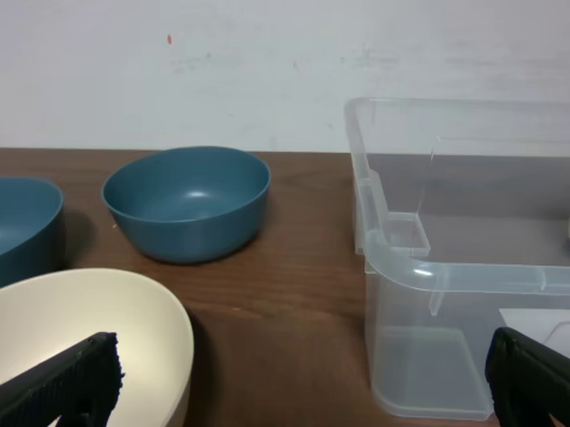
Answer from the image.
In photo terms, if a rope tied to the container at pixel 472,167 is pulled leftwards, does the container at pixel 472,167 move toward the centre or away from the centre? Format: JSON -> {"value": "toward the centre"}
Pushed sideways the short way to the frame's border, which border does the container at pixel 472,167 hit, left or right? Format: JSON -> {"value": "right"}
